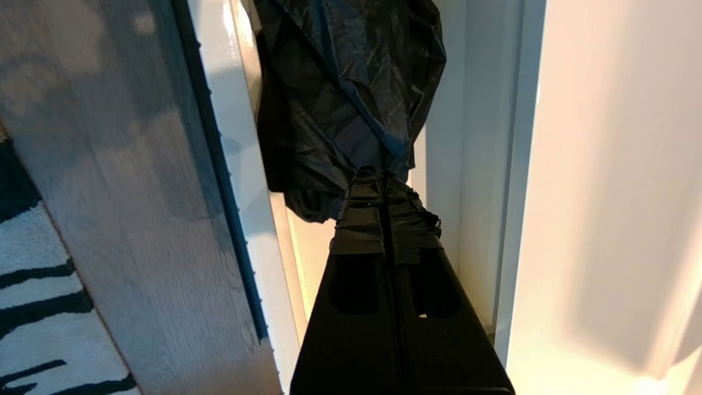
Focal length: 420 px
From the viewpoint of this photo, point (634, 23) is 24.9 centimeters away.
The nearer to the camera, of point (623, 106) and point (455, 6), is point (623, 106).
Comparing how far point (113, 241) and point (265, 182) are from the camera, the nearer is point (265, 182).
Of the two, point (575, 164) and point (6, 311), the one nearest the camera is point (575, 164).
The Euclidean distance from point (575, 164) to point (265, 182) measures 20.4 centimeters.
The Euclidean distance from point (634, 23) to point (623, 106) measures 5.0 centimeters.
